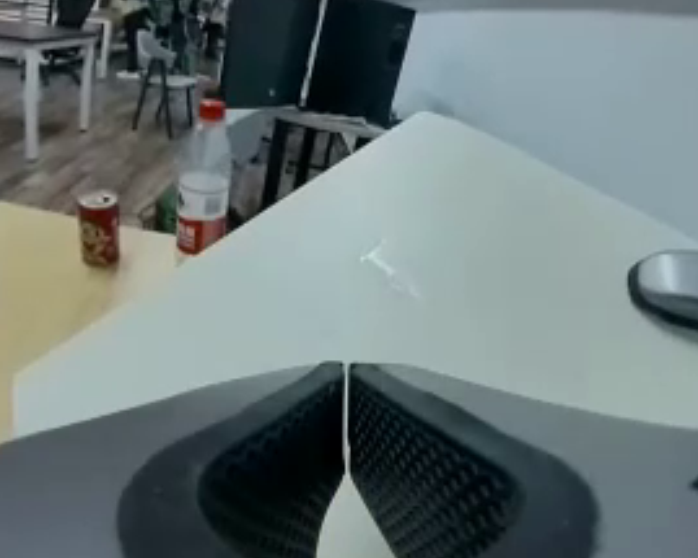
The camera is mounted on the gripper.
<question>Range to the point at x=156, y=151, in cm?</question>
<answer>243.2</answer>
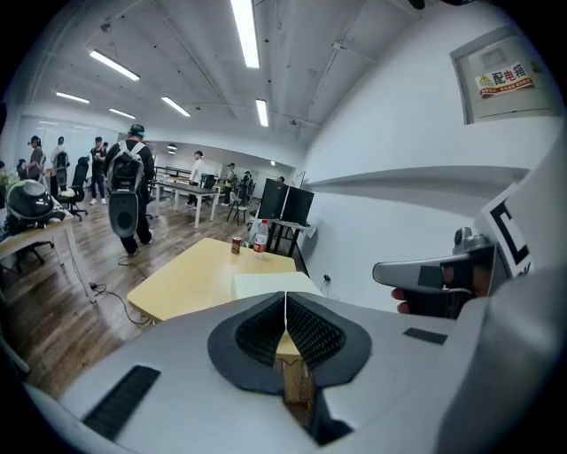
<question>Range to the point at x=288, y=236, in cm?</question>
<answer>352.2</answer>
